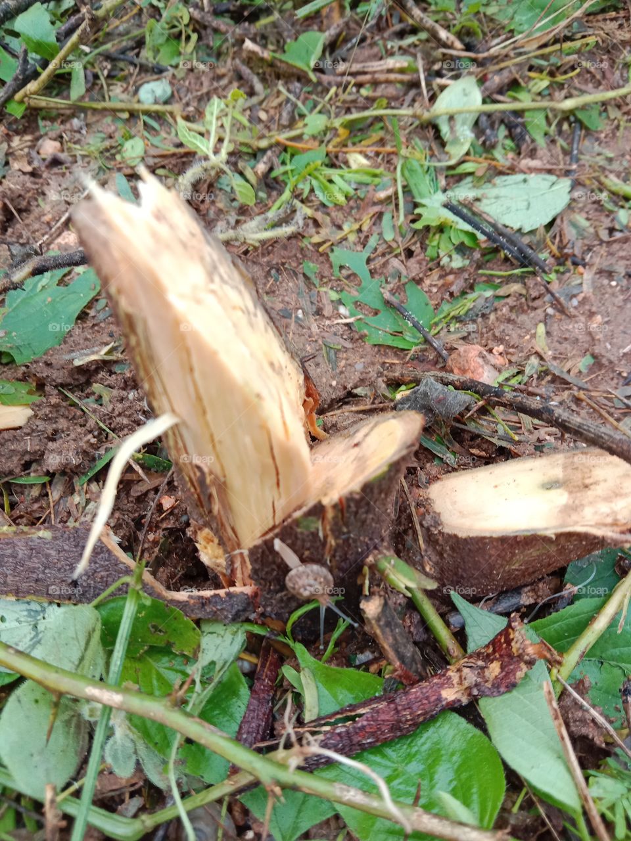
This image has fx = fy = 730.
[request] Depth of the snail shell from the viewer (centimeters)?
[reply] 20.7 cm
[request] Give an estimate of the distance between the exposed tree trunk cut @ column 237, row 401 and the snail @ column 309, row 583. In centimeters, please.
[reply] 5.7 cm
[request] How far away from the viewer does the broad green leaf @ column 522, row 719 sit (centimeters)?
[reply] 20.9 cm
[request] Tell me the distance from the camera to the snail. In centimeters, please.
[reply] 20.7 cm
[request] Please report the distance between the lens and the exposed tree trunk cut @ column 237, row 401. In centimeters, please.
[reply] 19.0 cm
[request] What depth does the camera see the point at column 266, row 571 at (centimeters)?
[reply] 21.3 cm
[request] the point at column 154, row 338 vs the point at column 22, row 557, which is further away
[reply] the point at column 22, row 557
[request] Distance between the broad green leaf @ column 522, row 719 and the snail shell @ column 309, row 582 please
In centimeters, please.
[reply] 7.3 cm
